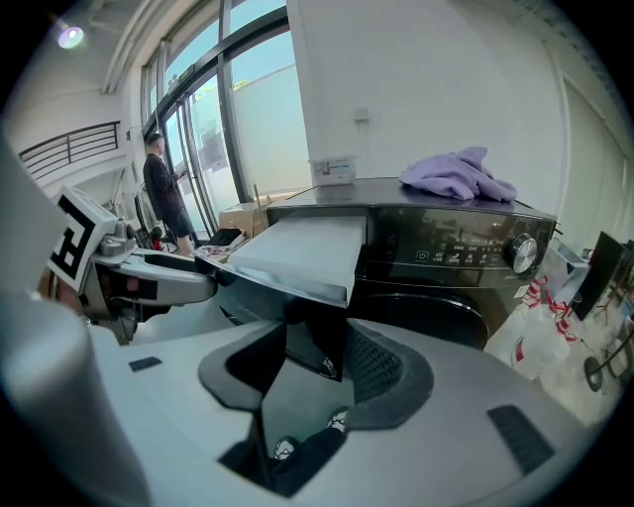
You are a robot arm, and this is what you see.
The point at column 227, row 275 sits 12.0cm from the camera.
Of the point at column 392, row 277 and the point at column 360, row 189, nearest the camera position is the point at column 392, row 277.
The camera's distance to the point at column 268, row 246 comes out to 17.9cm.
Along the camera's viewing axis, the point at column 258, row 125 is 114.7cm out.
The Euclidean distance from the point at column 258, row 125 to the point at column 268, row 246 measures 161.0cm.
